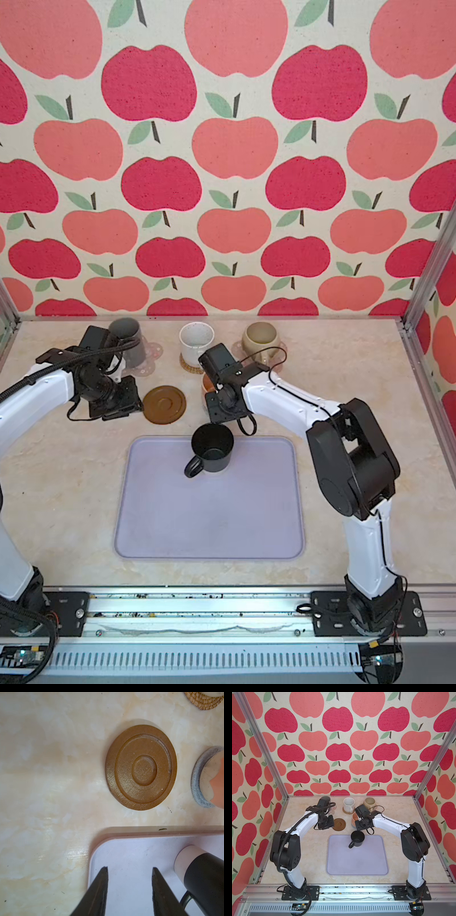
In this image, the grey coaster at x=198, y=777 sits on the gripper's right.
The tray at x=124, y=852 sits eleven centimetres from the gripper's fingertips.
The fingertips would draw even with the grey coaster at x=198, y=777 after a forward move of fifteen centimetres.
